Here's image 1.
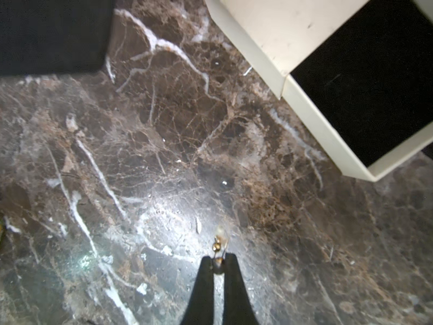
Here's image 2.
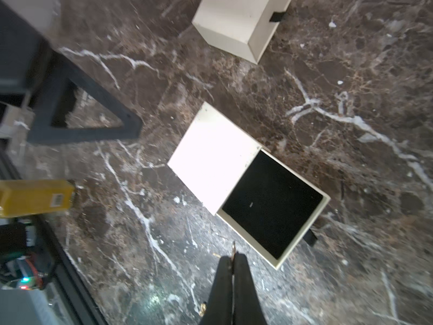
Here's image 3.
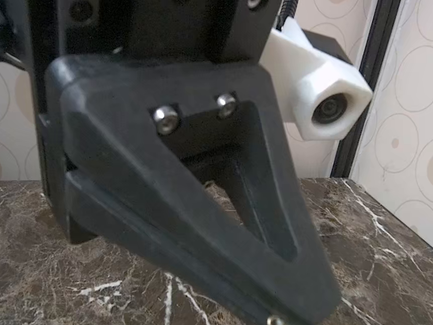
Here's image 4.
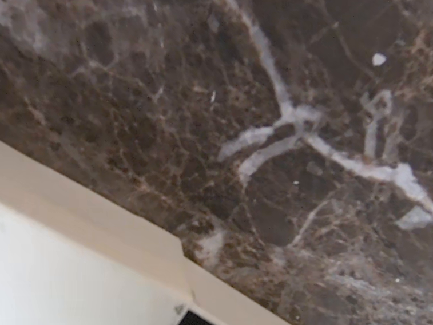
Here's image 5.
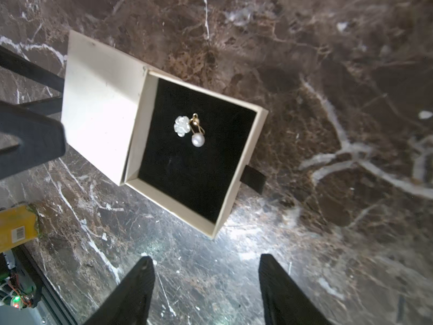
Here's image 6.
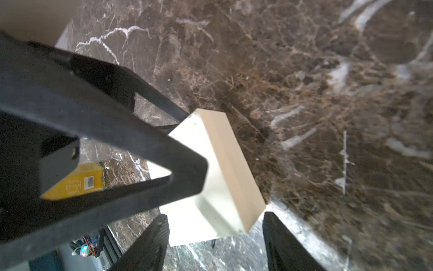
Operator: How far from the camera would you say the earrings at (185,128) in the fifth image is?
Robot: 11.6 cm from the camera.
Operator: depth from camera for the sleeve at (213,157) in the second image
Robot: Roughly 18.4 cm.
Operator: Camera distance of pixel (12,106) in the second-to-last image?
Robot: About 6.7 cm from the camera.
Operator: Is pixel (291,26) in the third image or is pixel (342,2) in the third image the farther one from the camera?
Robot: Pixel (342,2) in the third image sits farther back.
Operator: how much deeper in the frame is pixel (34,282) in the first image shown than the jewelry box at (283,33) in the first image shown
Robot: Pixel (34,282) in the first image shown sits 9.1 cm further back.
